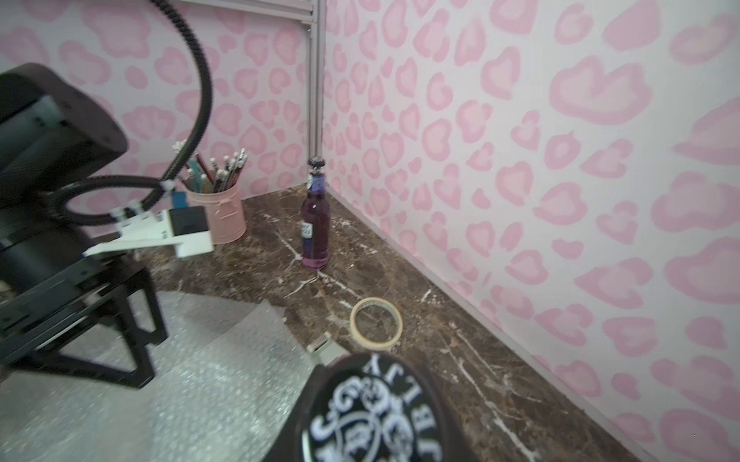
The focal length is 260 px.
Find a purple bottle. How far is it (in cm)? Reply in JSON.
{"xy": [314, 209], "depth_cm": 45.0}
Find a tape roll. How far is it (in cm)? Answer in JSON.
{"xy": [374, 300], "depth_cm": 48.2}
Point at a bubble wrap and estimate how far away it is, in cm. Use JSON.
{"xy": [212, 409], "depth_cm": 32.6}
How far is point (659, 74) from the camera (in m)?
0.277
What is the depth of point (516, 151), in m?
0.400
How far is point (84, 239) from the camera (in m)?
0.218
